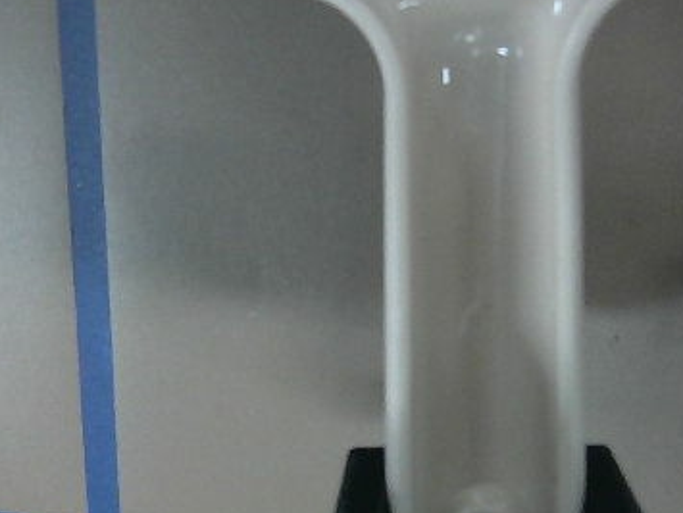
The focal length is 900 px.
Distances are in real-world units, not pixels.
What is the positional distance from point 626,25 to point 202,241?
0.373 feet

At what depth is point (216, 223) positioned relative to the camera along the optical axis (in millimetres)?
229

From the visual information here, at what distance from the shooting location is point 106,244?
23.6cm

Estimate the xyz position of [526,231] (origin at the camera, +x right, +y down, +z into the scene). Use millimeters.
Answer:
(32, -4, 154)

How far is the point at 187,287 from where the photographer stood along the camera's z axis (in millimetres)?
234

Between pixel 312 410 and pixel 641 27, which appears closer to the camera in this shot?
pixel 641 27

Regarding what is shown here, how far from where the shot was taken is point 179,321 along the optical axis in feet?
0.78

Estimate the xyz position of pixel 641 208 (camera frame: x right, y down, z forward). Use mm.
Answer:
(71, -11, 208)

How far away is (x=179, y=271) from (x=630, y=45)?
4.82 inches

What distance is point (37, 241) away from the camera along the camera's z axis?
0.24 meters

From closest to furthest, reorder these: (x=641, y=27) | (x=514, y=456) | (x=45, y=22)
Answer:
(x=514, y=456) → (x=641, y=27) → (x=45, y=22)

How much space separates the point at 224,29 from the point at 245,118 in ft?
0.07

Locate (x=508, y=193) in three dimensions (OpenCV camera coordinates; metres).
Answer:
(0.029, -0.011, 0.155)

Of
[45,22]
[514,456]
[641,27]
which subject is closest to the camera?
[514,456]

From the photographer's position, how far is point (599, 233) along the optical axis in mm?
211

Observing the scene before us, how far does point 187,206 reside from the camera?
0.753 ft

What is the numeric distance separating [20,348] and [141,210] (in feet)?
0.17

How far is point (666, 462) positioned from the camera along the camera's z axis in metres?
0.22

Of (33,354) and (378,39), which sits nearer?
(378,39)

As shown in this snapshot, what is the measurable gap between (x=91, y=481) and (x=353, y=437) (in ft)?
0.25

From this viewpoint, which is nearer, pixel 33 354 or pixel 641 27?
pixel 641 27

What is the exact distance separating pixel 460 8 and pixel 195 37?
0.278 ft

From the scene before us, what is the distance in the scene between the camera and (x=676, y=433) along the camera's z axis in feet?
0.71
